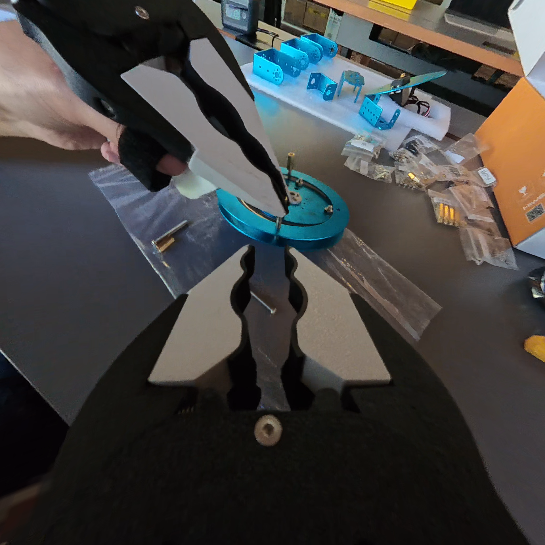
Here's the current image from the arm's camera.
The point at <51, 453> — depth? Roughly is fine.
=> 28 cm
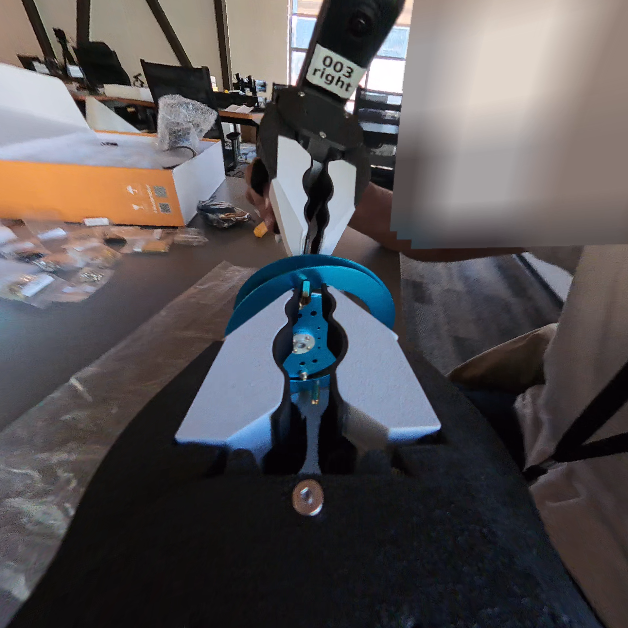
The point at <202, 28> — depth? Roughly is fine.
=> 466 cm
